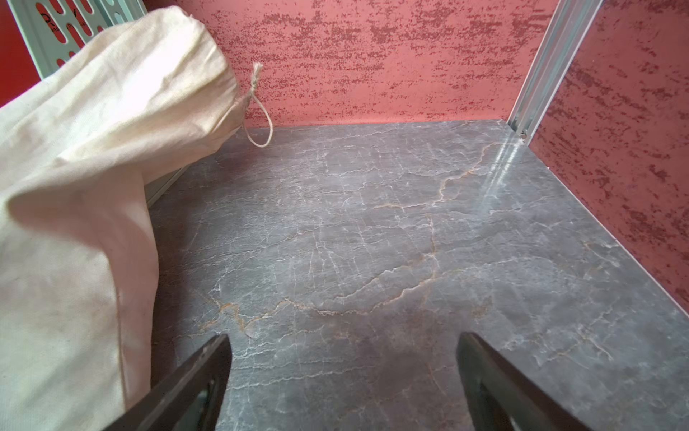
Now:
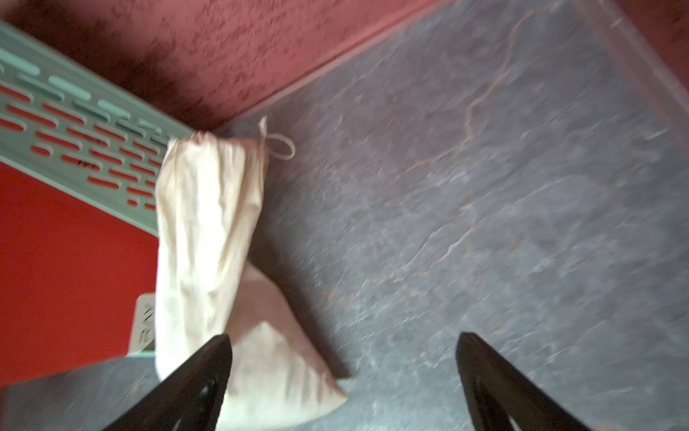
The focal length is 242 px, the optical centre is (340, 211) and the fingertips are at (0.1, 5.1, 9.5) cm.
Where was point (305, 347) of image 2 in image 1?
[139, 346]
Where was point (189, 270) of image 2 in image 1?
[57, 117]
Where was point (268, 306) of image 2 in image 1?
[126, 249]
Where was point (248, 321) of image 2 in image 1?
[79, 231]
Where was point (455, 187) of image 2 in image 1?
[421, 234]
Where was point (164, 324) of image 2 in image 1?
out of view
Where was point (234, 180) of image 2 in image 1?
[197, 77]
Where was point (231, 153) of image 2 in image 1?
[211, 54]
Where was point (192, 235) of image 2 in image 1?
[102, 86]
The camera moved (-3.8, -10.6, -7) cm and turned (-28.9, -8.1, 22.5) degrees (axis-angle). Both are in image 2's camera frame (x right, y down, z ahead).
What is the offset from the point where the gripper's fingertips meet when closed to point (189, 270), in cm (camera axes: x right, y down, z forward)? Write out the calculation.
In image 1: (57, 117)
Lens distortion: small
Corrected for the turn = (57, 117) rotated by (28.9, 8.1, -22.5) degrees = (40, 105)
Parallax in y = 105 - 270 = -165 px
Pixels from centre = 105 - 211 = -106 px
Depth = (focal length · move down - pixels from centre · move ahead) / parallax = (242 · (-10.6) - (-106) · (-7)) / (-165) = (-2565.2 - 742) / (-165) = -3307.2 / (-165) = 20.0 cm
Right of the camera ≈ -12.5 cm
Down from the camera ≈ 4.7 cm
From the fingertips = (right, down, depth) - fingertips = (-12.5, 4.7, 20.0) - (0.1, 5.1, 9.5) = (-12.6, -0.4, 10.5) cm
Would closing now pinch that exact spot? no
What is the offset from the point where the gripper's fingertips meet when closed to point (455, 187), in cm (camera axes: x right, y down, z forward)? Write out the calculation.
In image 1: (421, 234)
Lens distortion: small
Corrected for the turn = (421, 234) rotated by (28.9, 8.1, -22.5) degrees = (450, 57)
Parallax in y = 57 - 187 = -130 px
Pixels from centre = 57 - 211 = -154 px
Depth = (focal length · move down - pixels from centre · move ahead) / parallax = (242 · (-10.6) - (-154) · (-7)) / (-130) = (-2565.2 - 1078) / (-130) = -3643.2 / (-130) = 28.0 cm
Right of the camera ≈ 13.5 cm
Down from the camera ≈ -2.5 cm
From the fingertips = (right, down, depth) - fingertips = (13.5, -2.5, 28.0) - (0.1, 5.1, 9.5) = (13.4, -7.6, 18.5) cm
Would closing now pinch that exact spot? no
